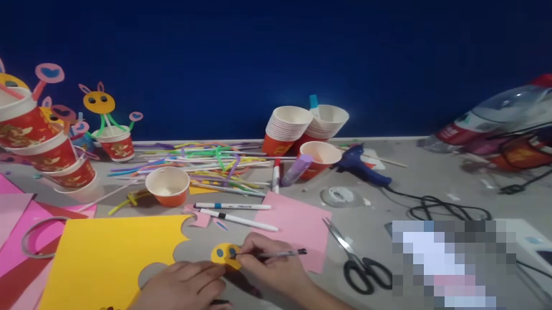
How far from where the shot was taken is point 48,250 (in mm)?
254

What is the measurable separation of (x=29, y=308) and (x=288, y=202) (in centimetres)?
45.1

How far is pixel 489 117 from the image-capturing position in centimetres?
60.7

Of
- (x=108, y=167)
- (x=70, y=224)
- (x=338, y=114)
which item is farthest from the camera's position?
(x=338, y=114)

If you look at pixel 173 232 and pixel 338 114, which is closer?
pixel 173 232

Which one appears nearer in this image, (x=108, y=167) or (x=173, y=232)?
(x=173, y=232)

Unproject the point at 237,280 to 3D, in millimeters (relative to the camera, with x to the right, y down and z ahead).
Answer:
(-54, 248, 324)

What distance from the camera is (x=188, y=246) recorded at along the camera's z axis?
33.3cm

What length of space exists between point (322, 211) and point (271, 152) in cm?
18.3

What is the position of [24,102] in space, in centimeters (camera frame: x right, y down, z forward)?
(-24.7, -7.4, 16.1)

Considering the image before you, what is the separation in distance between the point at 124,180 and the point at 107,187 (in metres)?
0.036

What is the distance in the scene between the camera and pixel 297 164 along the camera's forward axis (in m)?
0.428

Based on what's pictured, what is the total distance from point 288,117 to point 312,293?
1.272 feet

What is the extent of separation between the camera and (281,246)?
315 mm

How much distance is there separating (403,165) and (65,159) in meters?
0.675

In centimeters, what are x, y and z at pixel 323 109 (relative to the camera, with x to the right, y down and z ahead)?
(8.8, -12.3, 52.7)

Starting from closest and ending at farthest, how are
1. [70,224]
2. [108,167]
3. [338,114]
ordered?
[70,224] < [108,167] < [338,114]

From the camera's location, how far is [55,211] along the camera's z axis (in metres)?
0.298

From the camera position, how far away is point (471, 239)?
41.6cm

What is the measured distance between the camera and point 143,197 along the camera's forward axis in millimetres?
366

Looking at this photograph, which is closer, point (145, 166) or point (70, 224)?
point (70, 224)

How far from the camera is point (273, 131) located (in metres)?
0.468

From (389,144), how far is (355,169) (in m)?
0.169
